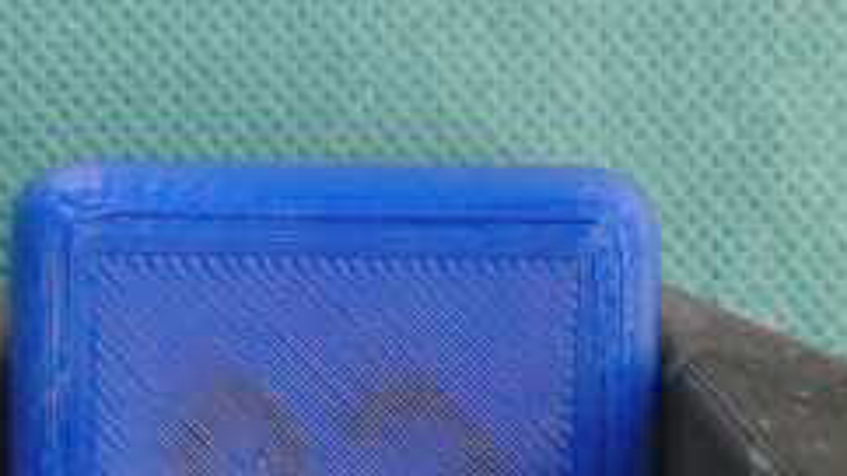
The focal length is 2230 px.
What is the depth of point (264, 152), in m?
0.164
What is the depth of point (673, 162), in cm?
16.5
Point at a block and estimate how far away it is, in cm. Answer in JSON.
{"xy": [334, 470], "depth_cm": 13.6}
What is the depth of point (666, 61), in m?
0.164
